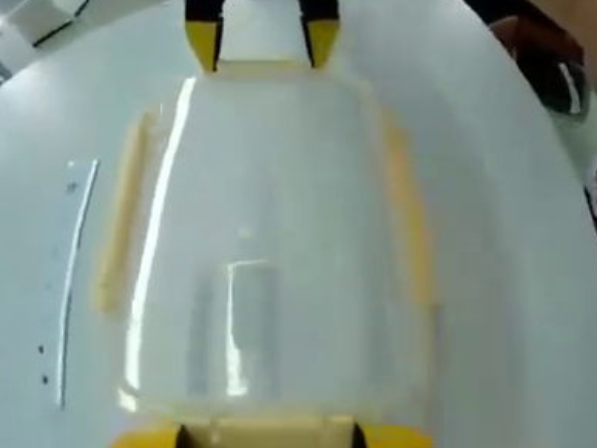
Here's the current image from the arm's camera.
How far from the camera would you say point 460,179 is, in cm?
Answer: 27.3
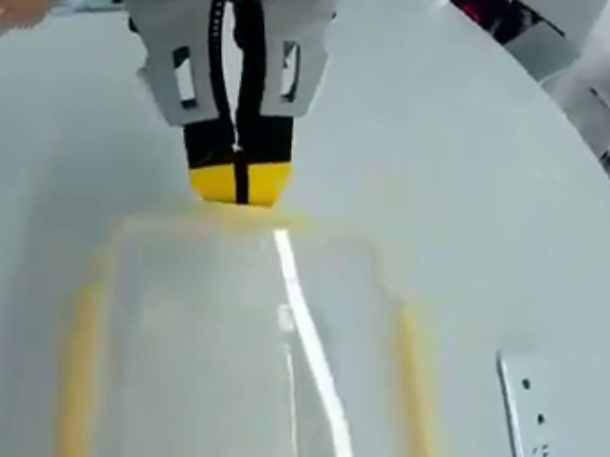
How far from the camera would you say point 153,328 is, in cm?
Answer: 19.9
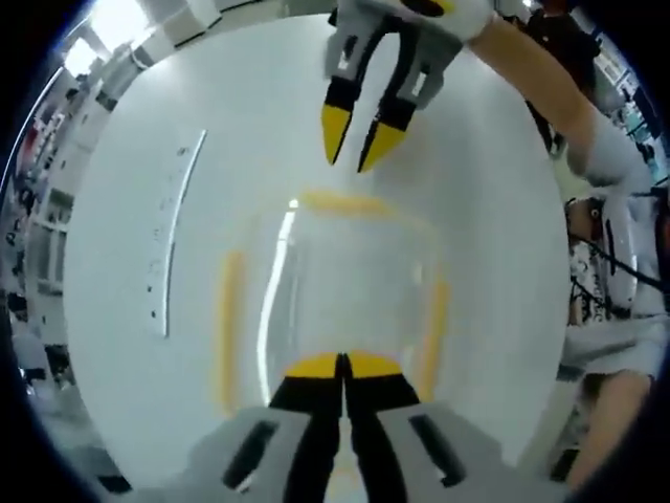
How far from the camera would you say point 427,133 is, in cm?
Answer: 23.0
